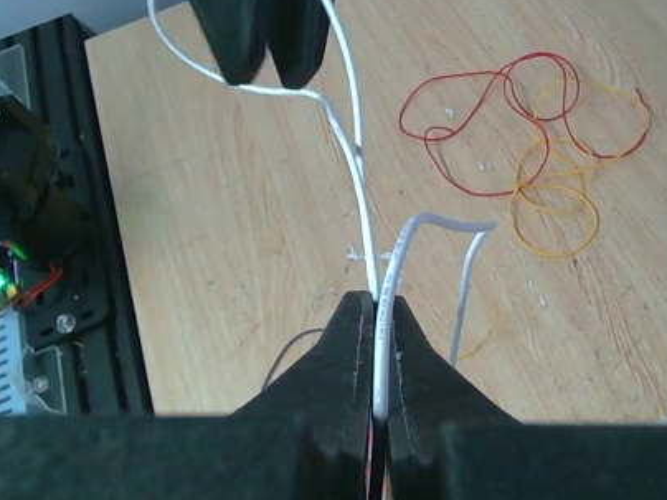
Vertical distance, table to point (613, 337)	0.0 centimeters.
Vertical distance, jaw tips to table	31.6 centimeters.
